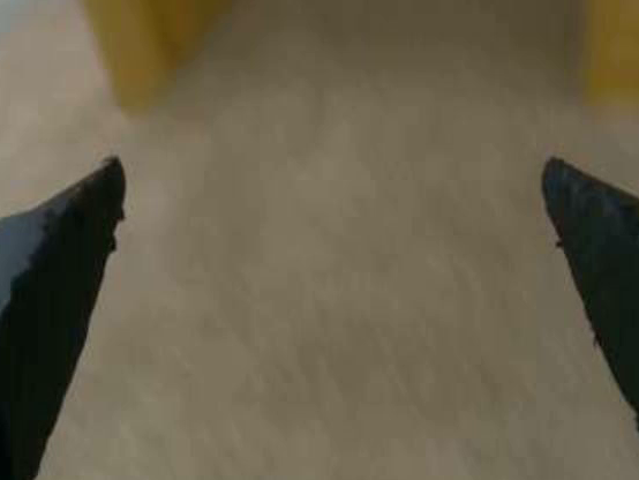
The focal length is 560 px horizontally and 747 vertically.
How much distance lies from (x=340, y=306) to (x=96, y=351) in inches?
10.41

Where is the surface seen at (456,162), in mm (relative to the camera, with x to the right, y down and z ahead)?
(157, -68, 653)

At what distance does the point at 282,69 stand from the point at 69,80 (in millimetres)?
441

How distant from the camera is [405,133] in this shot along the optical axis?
2.317 ft

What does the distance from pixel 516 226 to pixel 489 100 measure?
0.581ft

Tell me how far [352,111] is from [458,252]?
9.86 inches

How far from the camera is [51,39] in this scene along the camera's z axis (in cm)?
116.4

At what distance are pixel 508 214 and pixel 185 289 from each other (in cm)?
35.1

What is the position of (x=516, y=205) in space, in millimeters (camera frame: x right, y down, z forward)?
(204, -27, 594)

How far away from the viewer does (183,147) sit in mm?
798

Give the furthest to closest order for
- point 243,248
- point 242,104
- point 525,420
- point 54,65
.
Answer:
point 54,65 > point 242,104 > point 243,248 > point 525,420

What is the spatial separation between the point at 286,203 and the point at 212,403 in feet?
0.710

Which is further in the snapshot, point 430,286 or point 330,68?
point 330,68

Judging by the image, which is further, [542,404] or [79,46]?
[79,46]

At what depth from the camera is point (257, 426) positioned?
0.505 m

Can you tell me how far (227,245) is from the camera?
65.3 cm

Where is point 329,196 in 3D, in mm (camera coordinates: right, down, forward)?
(11, -39, 666)

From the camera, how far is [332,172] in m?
0.691

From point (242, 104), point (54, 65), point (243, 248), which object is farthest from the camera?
point (54, 65)

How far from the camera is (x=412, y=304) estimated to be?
1.801 ft

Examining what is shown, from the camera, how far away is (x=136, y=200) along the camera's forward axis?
0.744 metres

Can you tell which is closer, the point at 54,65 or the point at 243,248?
the point at 243,248

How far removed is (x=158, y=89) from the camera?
89.9 centimetres
